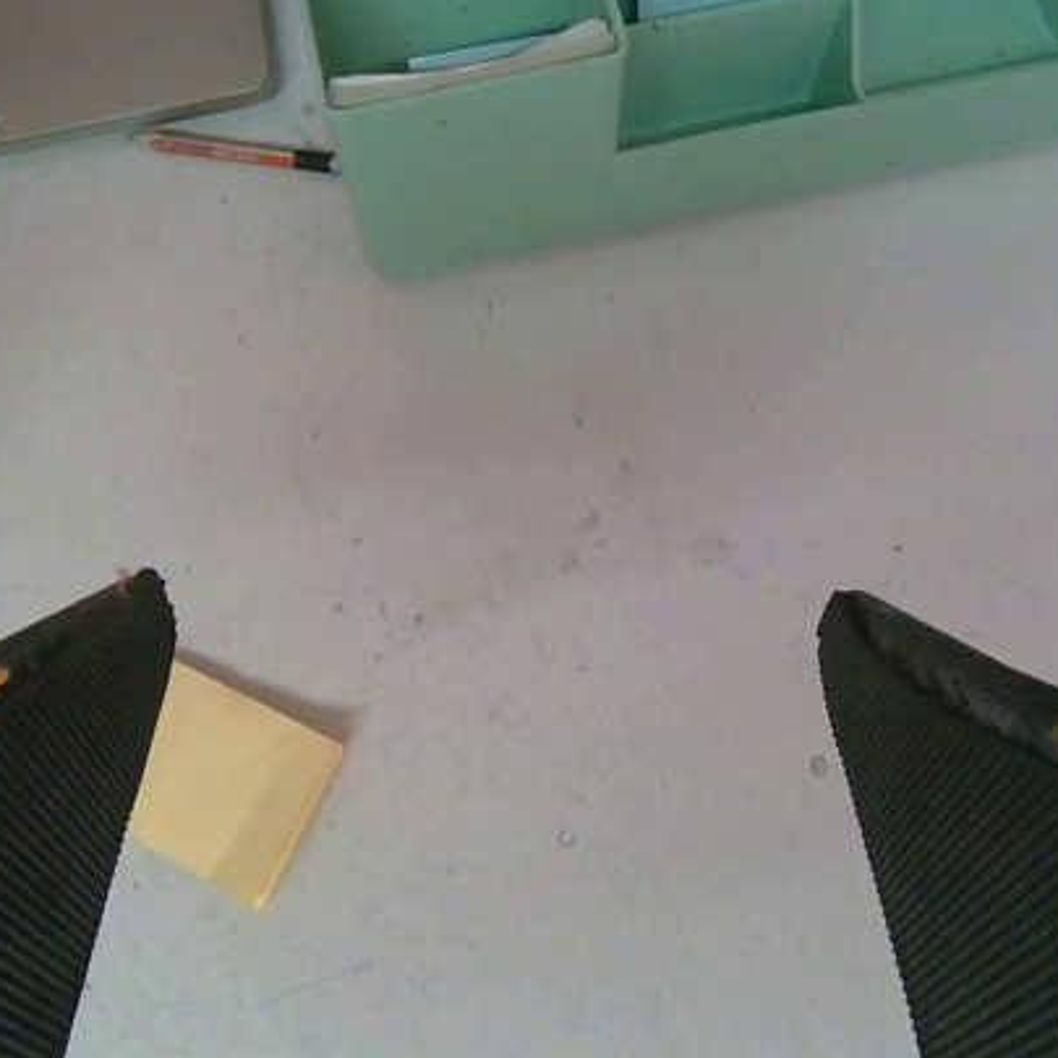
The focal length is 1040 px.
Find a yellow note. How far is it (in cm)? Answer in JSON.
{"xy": [228, 782], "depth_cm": 30.4}
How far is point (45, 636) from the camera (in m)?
0.117
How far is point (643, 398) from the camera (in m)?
0.343
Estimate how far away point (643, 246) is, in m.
0.361
